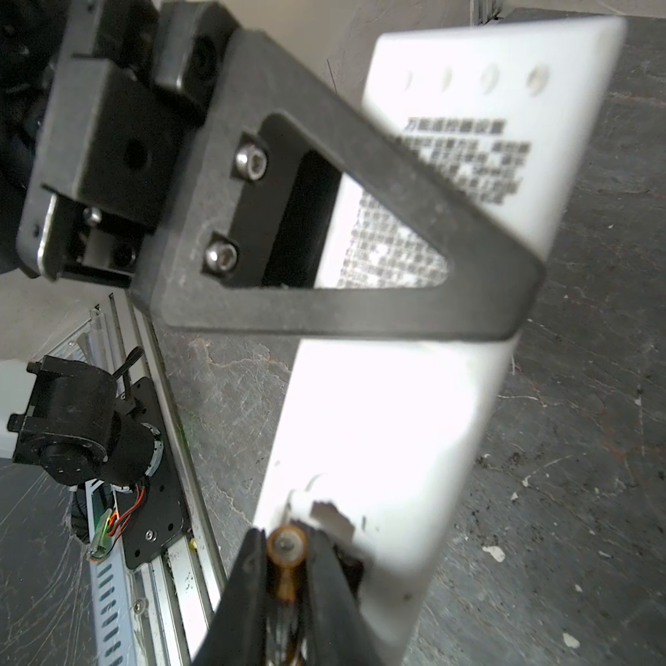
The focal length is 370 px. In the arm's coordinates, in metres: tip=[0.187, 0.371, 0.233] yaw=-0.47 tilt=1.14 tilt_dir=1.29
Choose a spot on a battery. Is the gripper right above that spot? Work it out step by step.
Battery: pixel (286, 545)
Where the gripper would land: (285, 546)
Offset right in the picture ≈ 0.005 m
Offset up in the picture ≈ -0.002 m
Picture right, in the arm's axes = (cos(yaw), sin(yaw)) = (cos(-0.47), sin(-0.47)) = (0.892, -0.453)
Picture up, in the arm's axes = (-sin(yaw), cos(yaw)) = (0.453, 0.892)
Move = offset right × picture right + offset up × picture up = 0.005 × (0.892, -0.453) + (-0.002) × (0.453, 0.892) = (0.004, -0.004) m
Target = tip + move = (0.187, 0.371) + (0.004, -0.004) = (0.191, 0.367) m
Length of the move = √(0.004² + (-0.004)²) = 0.006 m
Lined up (within 0.02 m)? 0.006 < 0.02, so yes
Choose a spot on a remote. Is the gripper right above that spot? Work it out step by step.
Remote: pixel (386, 431)
Where the gripper would land: (285, 546)
Offset right in the picture ≈ 0.031 m
Offset up in the picture ≈ 0.018 m
Picture right, in the arm's axes = (cos(yaw), sin(yaw)) = (cos(-0.47), sin(-0.47)) = (0.892, -0.453)
Picture up, in the arm's axes = (-sin(yaw), cos(yaw)) = (0.453, 0.892)
Move = offset right × picture right + offset up × picture up = 0.031 × (0.892, -0.453) + 0.018 × (0.453, 0.892) = (0.036, 0.002) m
Target = tip + move = (0.187, 0.371) + (0.036, 0.002) = (0.223, 0.373) m
Length of the move = √(0.036² + 0.002²) = 0.036 m
Lined up (within 0.02 m)? 0.036 ≥ 0.02, so no
